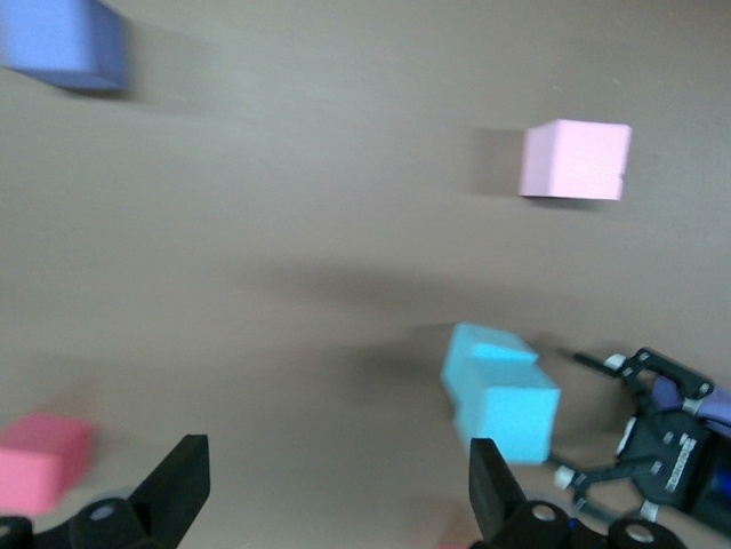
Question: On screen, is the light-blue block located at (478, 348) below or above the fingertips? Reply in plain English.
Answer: The light-blue block located at (478, 348) appears above the fingertips in the picture.

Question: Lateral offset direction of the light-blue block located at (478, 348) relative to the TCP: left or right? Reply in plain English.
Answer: The light-blue block located at (478, 348) lies to the gripper's right.

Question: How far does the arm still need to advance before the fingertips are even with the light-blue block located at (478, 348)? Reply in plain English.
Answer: The remaining forward travel before the fingers are even with the light-blue block located at (478, 348) is 8.8 in.

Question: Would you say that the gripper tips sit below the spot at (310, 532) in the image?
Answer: No.

